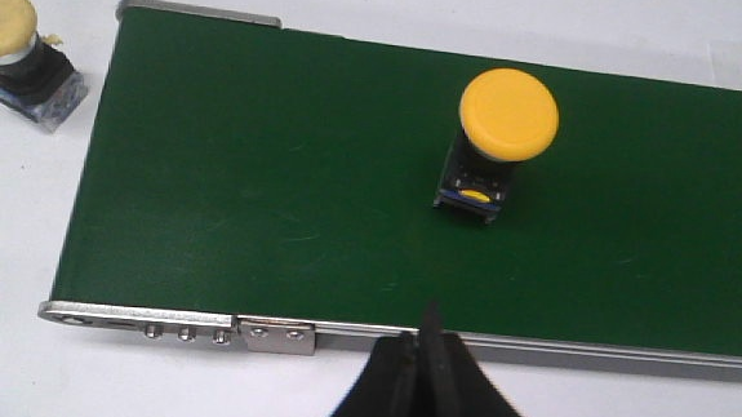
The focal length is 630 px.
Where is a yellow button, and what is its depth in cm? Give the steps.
Position in the image: (509, 112)
Edge pixels: (460, 114), (558, 114)
Apparent size = 558 - 460 = 98 px
Actual size ≈ 3.8 cm
Depth = focal length * actual size / apparent size = 630 * 3.8 / 98 = 24.4 cm
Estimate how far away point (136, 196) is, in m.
0.286
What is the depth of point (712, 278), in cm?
31.2
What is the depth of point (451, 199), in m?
0.285
